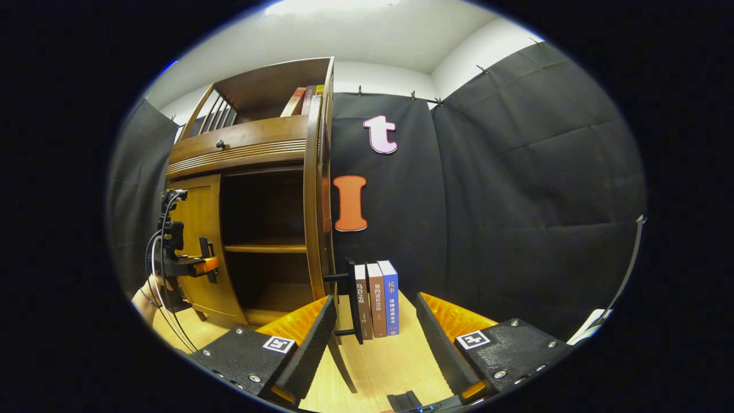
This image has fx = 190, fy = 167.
I'd like the distance from the camera to pixel (509, 287). Measure in cm. Leave out the unit.
=> 55.7
I'd like the distance from the camera to pixel (446, 180). Measure in cm. Leave out the unit.
=> 100.8
I'd like the distance from the camera to pixel (367, 201). Measure in cm. Leave out the unit.
=> 93.2
I'd like the distance from the camera to pixel (260, 160). Measure in cm. Leave out the unit.
=> 35.5
